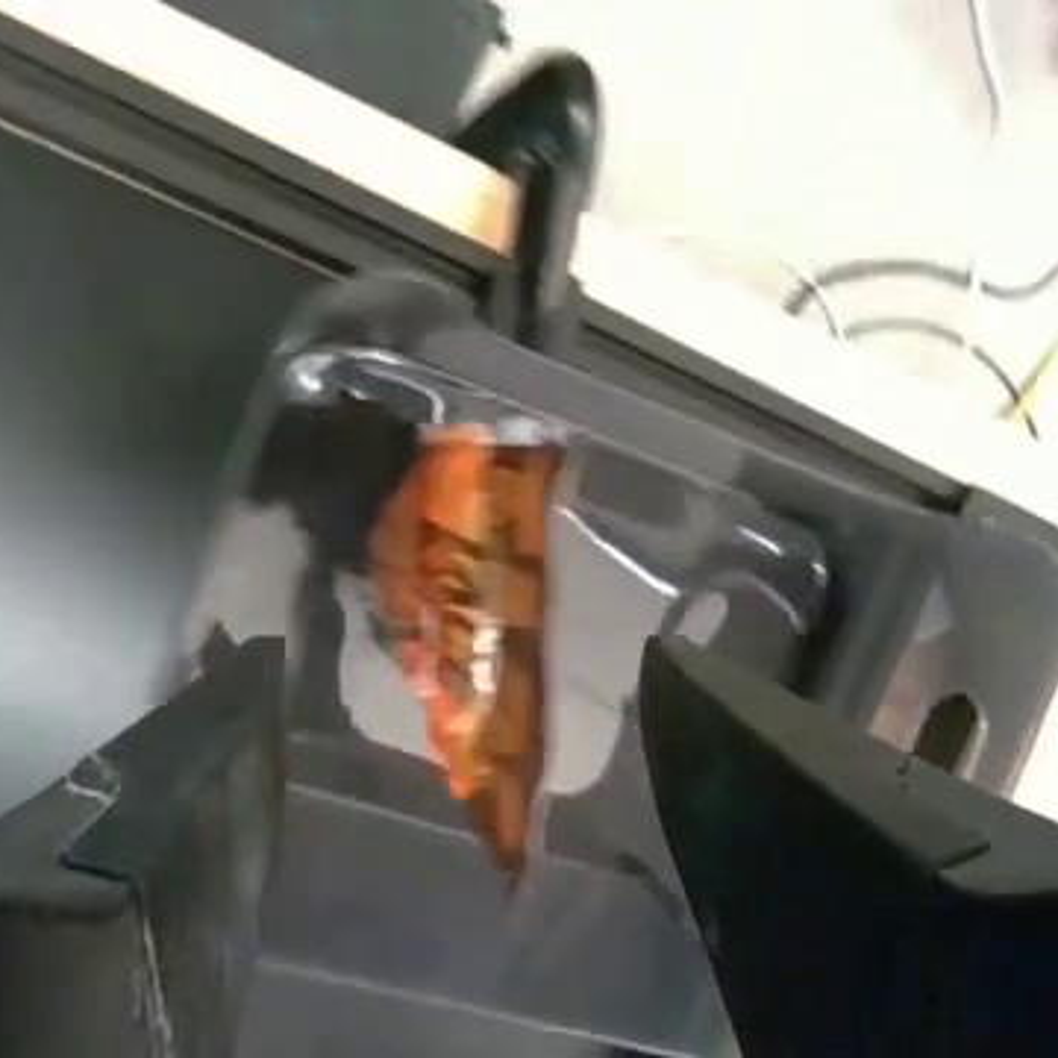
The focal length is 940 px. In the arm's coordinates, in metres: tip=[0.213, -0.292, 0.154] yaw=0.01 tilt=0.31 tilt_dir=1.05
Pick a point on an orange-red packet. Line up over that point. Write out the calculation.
Orange-red packet: at (477, 621)
Where the gripper would land: (333, 528)
Offset right in the image ≈ 0.021 m
Offset up in the image ≈ -0.010 m
Image right, in the arm's axes = (cos(yaw), sin(yaw)) = (cos(0.01), sin(0.01)) = (1.000, 0.010)
Image up, in the arm's axes = (-sin(yaw), cos(yaw)) = (-0.010, 1.000)
Move = offset right × image right + offset up × image up = 0.021 × (1.000, 0.010) + (-0.010) × (-0.010, 1.000) = (0.021, -0.010) m
Target = tip + move = (0.213, -0.292) + (0.021, -0.010) = (0.234, -0.302) m
Distance to move = √(0.021² + (-0.010)²) = 0.023 m
Already lined up (within 0.02 m)? 0.023 ≥ 0.02, so no
